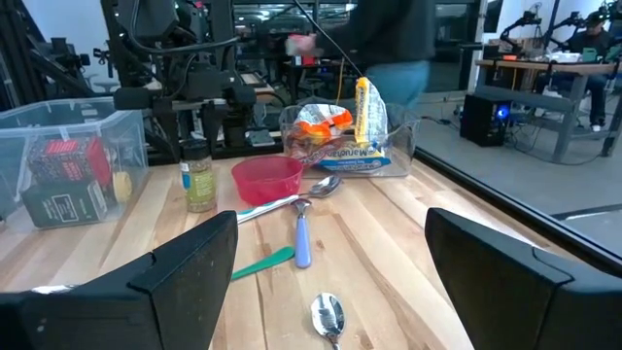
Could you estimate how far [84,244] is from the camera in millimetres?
412

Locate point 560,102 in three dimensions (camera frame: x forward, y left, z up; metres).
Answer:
(2.711, -2.159, 0.619)

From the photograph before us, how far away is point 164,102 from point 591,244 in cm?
54.2

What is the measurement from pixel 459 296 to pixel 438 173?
54.9 centimetres

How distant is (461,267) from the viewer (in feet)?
0.285

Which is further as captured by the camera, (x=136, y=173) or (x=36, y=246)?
(x=136, y=173)

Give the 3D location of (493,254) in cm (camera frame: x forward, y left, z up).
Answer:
(7.4, -4.3, -1.9)

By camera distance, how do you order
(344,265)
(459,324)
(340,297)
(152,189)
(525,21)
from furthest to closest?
(525,21)
(152,189)
(344,265)
(340,297)
(459,324)

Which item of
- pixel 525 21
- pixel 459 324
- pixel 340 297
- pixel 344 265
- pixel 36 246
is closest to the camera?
pixel 459 324

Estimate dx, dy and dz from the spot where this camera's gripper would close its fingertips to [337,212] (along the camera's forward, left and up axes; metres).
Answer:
(0.366, -0.030, -0.038)

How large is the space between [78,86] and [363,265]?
616 mm

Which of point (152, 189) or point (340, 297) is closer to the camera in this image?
point (340, 297)

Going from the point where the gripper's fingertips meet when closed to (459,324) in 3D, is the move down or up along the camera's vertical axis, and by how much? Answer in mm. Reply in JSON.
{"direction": "down", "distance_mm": 116}

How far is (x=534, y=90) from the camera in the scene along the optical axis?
3021mm

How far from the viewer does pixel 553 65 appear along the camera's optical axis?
2681 millimetres

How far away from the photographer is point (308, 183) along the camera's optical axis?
0.577 m

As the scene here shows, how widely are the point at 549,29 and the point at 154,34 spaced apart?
418.5 cm

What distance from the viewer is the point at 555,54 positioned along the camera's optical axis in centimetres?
281.7

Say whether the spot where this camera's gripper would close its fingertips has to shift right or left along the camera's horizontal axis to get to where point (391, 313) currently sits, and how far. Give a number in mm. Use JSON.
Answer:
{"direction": "right", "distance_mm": 65}

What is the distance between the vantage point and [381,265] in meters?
0.359

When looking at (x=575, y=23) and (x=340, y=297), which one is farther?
(x=575, y=23)

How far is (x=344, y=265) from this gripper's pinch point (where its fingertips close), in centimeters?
26.7

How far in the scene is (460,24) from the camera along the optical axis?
4.724 meters

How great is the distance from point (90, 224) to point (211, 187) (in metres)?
0.180

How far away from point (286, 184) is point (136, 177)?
0.289m

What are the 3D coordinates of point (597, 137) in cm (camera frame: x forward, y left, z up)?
(290.0, -265.0, 33.9)

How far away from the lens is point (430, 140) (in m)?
3.487
